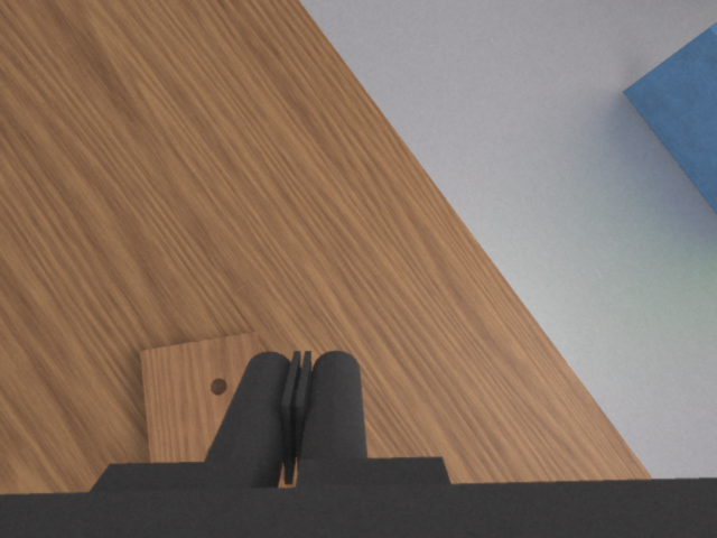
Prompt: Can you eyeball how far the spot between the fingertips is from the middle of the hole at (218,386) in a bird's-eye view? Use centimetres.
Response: approx. 2.5 centimetres

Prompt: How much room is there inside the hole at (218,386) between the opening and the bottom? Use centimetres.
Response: approx. 0.7 centimetres

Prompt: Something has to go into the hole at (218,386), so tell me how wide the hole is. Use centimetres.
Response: approx. 1.0 centimetres

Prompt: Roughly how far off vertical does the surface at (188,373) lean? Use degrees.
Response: approx. 90 degrees

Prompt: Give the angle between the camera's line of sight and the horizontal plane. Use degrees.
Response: approx. 69 degrees

